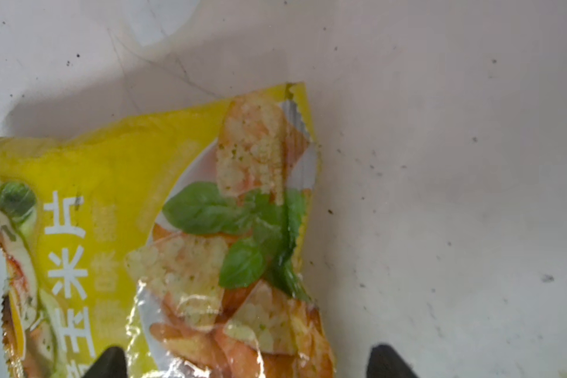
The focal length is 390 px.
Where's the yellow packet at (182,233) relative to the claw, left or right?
Left.
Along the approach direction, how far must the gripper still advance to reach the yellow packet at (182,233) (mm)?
Roughly 31 mm.
